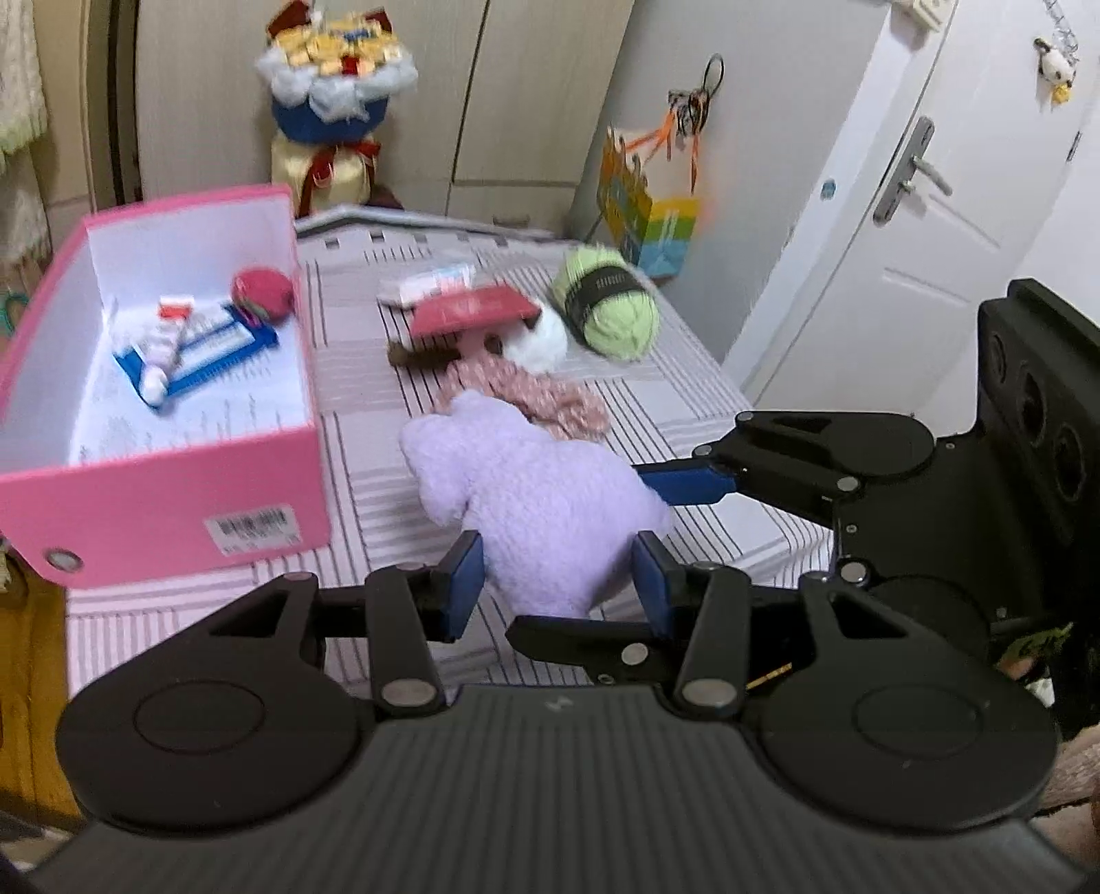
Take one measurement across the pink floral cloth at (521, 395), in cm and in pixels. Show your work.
Physical size ≈ 12.4 cm
Edge pixels: (443, 377), (608, 415)
Size in pixels = √((608 - 443)² + (415 - 377)²) = 169 px
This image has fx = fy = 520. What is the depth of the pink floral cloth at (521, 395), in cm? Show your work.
Depth = focal length · physical size / size in pixels = 520 · 12.4 / 169 = 38.2 cm
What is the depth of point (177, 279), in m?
0.357
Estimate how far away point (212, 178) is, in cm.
77.6
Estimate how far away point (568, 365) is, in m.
0.461
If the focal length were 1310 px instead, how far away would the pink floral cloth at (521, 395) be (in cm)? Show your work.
Depth = focal length · physical size / size in pixels = 1310 · 12.4 / 169 = 96.1 cm
